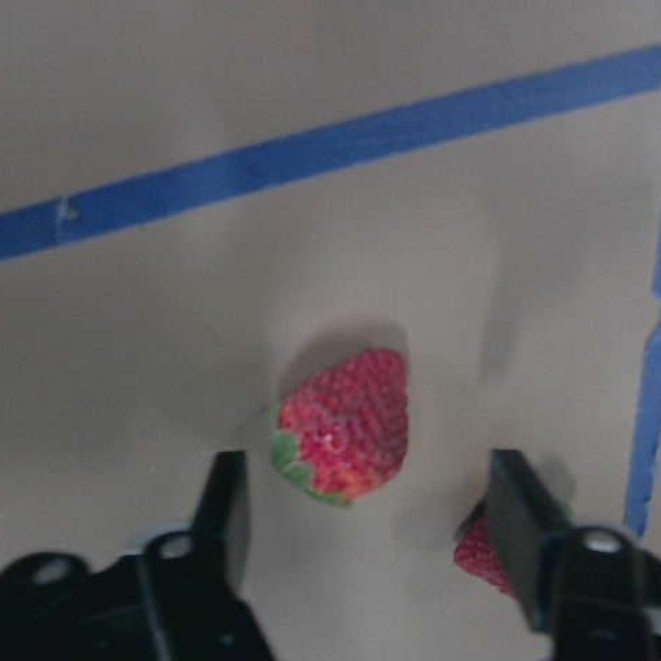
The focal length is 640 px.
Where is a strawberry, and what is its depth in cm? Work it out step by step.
Location: (338, 444)
Endpoints: (281, 471), (405, 394)
Size in pixels = √((405 − 281)² + (471 − 394)²) = 146 px
Physical size ≈ 3.4 cm
Distance = focal length × physical size / size in pixels = 640 × 3.4 / 146 = 14.9 cm
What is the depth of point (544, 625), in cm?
11.4
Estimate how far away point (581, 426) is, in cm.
19.3
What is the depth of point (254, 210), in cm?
13.7
